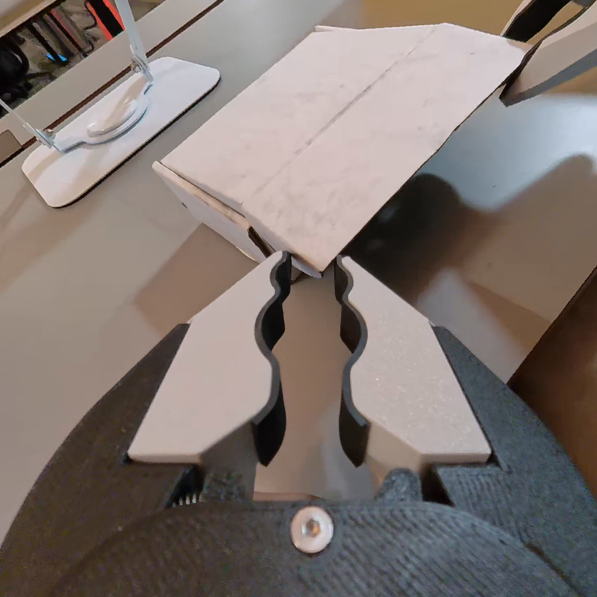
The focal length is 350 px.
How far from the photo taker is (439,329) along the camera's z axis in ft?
0.303

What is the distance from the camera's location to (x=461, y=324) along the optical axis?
161mm

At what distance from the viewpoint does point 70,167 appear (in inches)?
15.11

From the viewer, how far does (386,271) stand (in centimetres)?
19.0

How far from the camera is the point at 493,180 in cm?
19.4

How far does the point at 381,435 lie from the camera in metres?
0.068

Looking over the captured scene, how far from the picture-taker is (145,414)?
0.074 meters

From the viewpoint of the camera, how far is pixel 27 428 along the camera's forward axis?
223 millimetres

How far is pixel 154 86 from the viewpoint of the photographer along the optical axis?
42.0 cm

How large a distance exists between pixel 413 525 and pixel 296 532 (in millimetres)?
17

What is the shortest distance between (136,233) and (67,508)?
26.1 cm

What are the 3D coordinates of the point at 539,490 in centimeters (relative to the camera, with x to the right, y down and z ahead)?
(4.1, 3.2, 5.7)

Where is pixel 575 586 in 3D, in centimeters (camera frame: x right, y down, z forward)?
(3.8, 4.0, 4.6)

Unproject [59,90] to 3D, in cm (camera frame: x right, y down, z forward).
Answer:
(-35.6, -31.4, 54.3)
